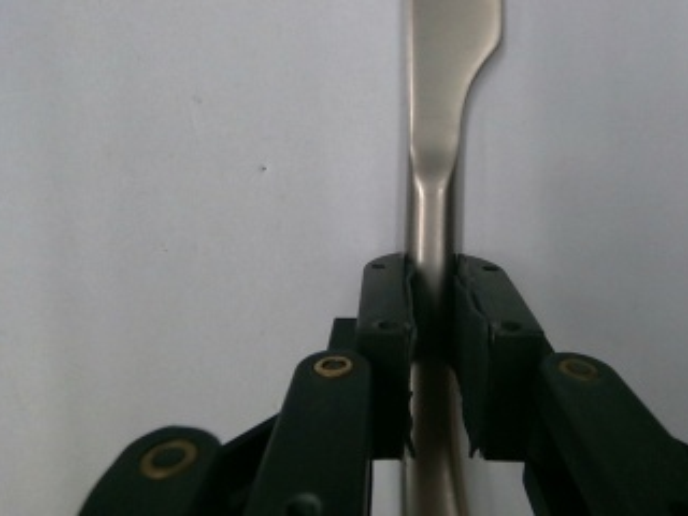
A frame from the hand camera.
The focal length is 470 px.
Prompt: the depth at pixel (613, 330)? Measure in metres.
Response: 0.104 m

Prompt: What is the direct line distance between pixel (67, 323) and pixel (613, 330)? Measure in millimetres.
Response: 128 mm

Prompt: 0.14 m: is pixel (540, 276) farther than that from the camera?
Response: no

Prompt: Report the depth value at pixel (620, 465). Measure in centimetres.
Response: 4.8 cm

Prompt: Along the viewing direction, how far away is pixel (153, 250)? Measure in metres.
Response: 0.113 m

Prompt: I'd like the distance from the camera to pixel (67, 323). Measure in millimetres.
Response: 115 mm

